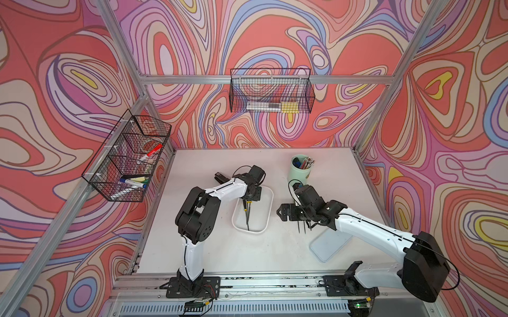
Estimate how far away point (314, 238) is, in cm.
87.1
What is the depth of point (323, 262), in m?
0.806
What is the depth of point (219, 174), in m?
1.061
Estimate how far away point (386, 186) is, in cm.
100.1
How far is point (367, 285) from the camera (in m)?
0.621
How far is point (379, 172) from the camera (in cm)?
105.5
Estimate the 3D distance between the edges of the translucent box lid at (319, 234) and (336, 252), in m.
0.096
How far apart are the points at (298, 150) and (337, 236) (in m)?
0.554
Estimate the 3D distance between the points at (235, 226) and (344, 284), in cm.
47.5
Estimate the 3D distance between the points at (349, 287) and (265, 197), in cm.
50.7
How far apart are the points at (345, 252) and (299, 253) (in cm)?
20.4
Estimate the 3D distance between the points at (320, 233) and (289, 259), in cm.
18.6
